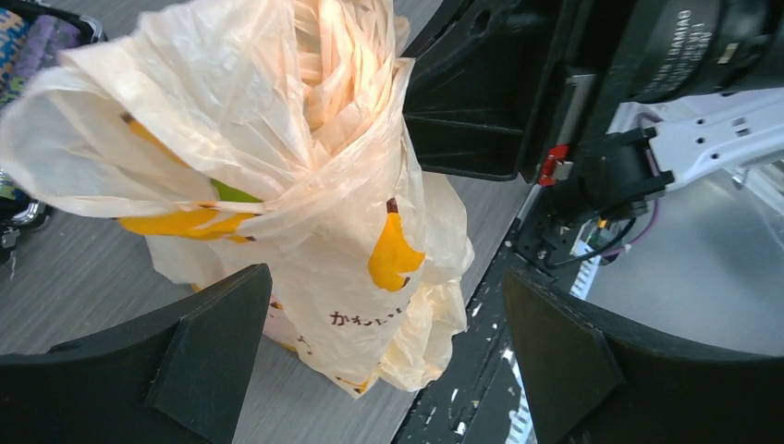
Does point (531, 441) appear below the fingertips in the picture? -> yes
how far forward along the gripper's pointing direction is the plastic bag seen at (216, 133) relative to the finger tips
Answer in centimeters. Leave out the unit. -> 2.8
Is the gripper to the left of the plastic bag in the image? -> no
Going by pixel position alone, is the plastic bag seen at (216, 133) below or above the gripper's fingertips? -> above
